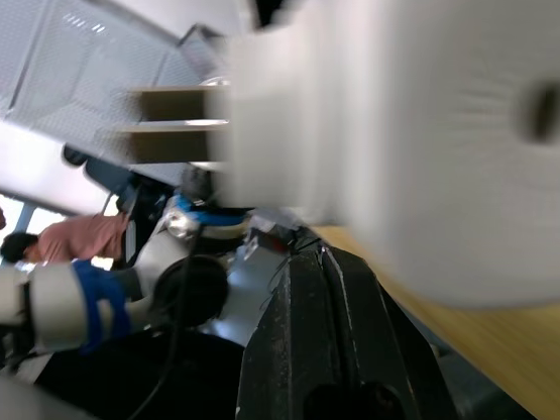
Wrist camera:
Tell me the distance from the camera to the surface at 322,361. Answer in a sentence.
The surface at 322,361 lies at roughly 6.0 centimeters from the camera.

Give me the range from the camera to the surface at 272,348. Answer in a sentence.
The z-distance from the camera to the surface at 272,348 is 6.3 centimeters.

How far is the surface at 430,18 from me, looking through this camera? Answer in a sentence.
The surface at 430,18 lies at roughly 6.1 centimeters from the camera.

How far from the camera would you say the surface at 430,321 is? Answer in a sentence.
Judging by eye, the surface at 430,321 is 33.4 centimeters from the camera.

Quick sanity check: the surface at 202,193 more than 19 centimeters out from the camera?
yes

